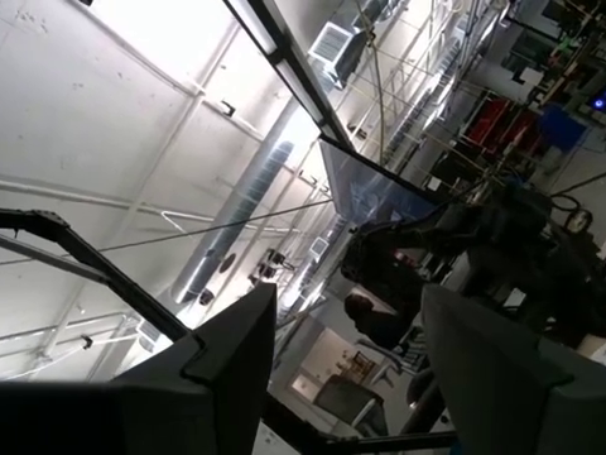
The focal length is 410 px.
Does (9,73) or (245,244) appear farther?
(245,244)

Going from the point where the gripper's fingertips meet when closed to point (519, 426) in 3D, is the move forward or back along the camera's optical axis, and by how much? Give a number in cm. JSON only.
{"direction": "back", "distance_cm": 4.4}

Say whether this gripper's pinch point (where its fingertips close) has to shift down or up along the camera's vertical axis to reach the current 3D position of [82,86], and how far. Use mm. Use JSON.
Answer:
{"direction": "up", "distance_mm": 861}

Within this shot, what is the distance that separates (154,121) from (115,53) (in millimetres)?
644

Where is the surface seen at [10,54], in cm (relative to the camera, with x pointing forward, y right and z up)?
(207.1, -144.8, 85.4)

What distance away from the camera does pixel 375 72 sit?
201.04 inches

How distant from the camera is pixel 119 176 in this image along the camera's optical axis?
3136mm

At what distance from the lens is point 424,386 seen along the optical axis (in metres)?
1.18

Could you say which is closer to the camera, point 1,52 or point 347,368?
point 1,52

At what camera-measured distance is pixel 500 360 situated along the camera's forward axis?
69mm

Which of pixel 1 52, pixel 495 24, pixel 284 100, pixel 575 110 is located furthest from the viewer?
pixel 495 24

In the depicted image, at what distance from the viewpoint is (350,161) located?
45.21 inches

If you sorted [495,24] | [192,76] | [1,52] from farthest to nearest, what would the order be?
[495,24] → [192,76] → [1,52]

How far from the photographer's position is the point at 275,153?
4.04m

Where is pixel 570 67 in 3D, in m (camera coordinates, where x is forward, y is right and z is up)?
(4.723, 3.110, 1.860)

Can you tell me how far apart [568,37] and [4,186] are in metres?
5.66

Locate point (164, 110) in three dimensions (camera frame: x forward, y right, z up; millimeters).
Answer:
(3154, -1045, 884)

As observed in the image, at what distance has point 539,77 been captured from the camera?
501.9 cm

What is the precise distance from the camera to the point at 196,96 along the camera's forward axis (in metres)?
3.34

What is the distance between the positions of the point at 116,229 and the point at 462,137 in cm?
428.4

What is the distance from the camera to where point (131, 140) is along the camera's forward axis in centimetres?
305.3

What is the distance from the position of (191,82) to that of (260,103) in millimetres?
1010

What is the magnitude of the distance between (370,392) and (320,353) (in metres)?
1.84

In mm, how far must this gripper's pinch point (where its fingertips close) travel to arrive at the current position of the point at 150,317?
849

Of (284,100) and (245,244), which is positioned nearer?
(284,100)

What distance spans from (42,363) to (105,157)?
6.351 ft

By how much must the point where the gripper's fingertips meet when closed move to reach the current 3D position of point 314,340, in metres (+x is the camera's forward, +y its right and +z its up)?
(5.235, 0.145, -1.444)
